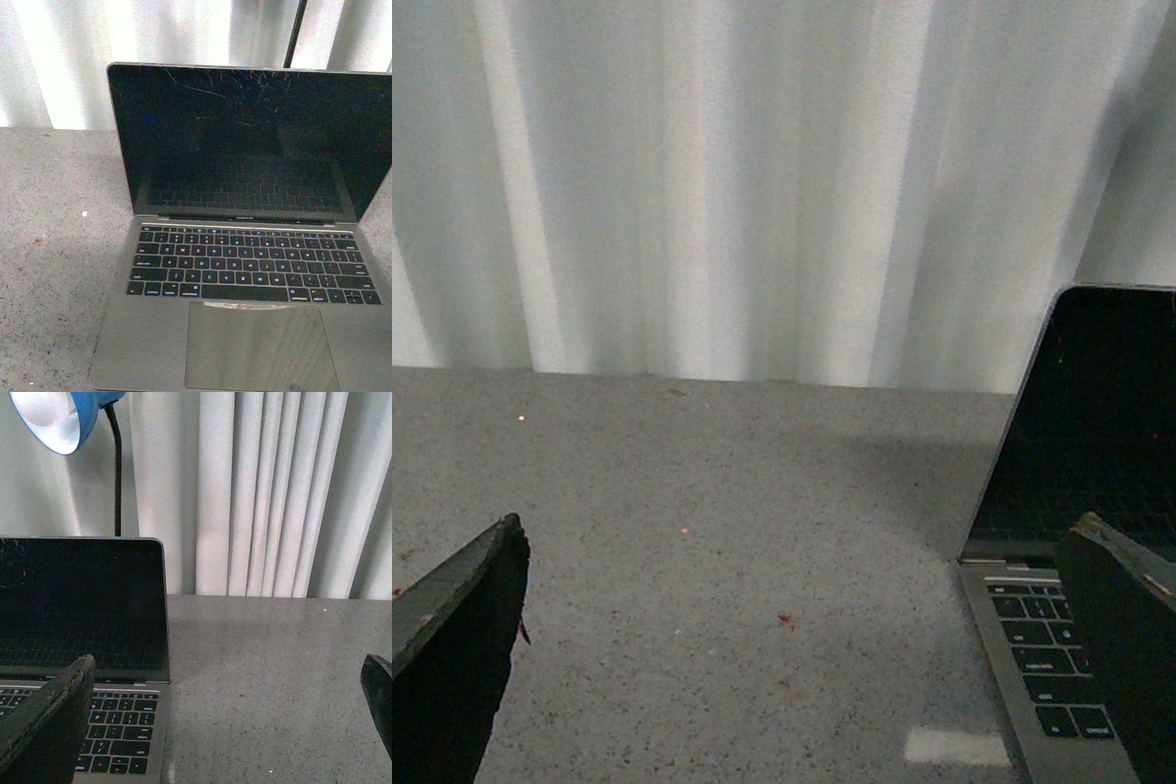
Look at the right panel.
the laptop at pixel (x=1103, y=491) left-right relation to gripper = right
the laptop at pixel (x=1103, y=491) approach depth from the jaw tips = 23.9 cm
